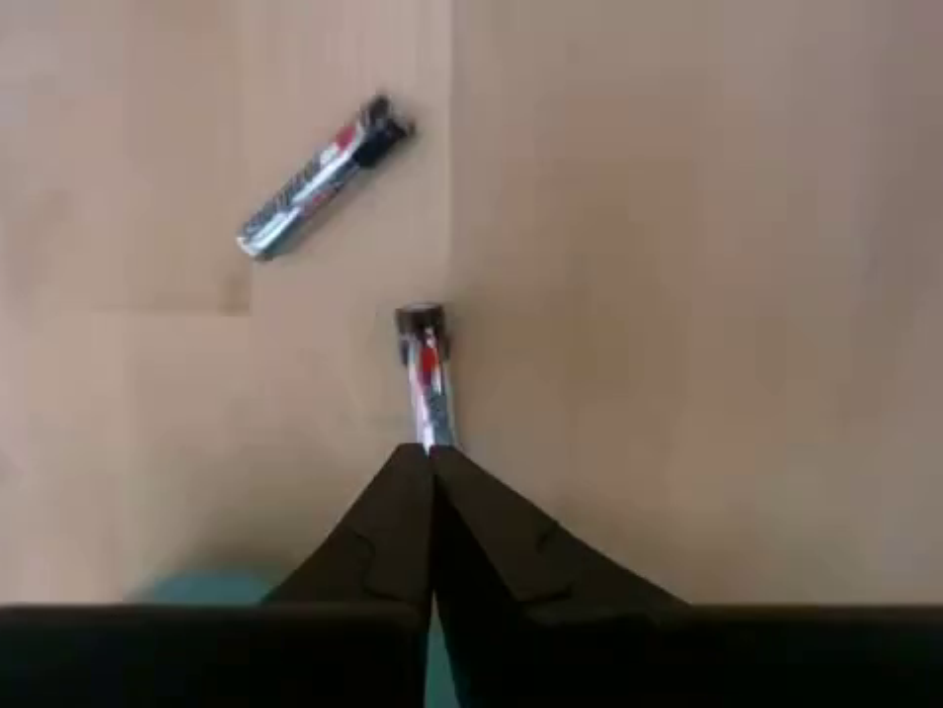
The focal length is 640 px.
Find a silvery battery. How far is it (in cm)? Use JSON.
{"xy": [378, 129], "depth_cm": 12.5}
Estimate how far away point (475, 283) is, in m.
0.131
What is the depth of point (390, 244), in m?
0.133
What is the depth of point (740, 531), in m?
0.130
